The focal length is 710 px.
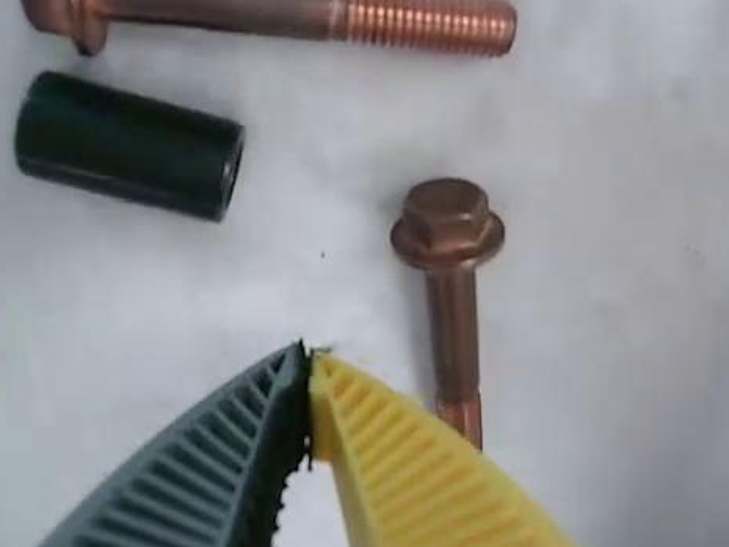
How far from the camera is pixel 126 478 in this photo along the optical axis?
0.311 feet

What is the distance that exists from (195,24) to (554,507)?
0.141m

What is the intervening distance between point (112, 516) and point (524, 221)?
94 millimetres

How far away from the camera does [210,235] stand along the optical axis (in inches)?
5.79

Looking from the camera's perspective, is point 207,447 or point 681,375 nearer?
point 207,447

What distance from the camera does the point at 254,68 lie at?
0.130 m

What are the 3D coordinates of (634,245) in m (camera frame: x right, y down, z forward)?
(0.055, -0.006, 0.146)

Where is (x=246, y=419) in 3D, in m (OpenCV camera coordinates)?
(-0.018, 0.022, 0.109)

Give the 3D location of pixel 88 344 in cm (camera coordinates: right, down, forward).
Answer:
(-6.3, 1.6, 16.1)

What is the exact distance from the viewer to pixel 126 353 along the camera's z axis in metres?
0.162

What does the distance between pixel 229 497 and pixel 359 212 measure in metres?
0.067

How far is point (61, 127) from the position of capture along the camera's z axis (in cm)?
12.2

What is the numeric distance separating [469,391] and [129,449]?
85 mm

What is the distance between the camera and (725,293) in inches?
5.93

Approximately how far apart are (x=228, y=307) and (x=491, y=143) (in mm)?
66

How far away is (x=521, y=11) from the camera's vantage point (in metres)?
0.125

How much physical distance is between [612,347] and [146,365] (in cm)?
10.5

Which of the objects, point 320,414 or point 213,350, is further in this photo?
point 213,350

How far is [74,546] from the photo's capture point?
84mm

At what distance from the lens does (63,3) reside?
0.114 metres
